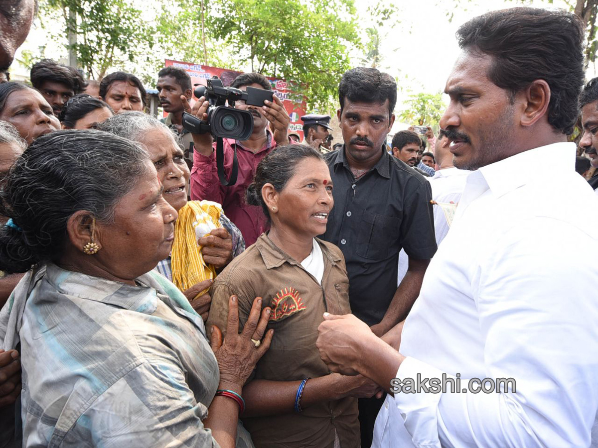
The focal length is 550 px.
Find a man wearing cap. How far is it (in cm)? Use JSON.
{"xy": [316, 131], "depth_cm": 429.1}
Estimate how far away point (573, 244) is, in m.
0.936
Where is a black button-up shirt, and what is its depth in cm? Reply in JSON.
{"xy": [377, 227], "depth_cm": 172.3}
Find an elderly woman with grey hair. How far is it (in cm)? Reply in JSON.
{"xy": [194, 215], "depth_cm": 152.2}
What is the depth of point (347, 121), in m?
1.852
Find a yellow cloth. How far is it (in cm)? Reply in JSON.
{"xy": [188, 246], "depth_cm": 148.0}
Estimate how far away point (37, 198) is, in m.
1.048
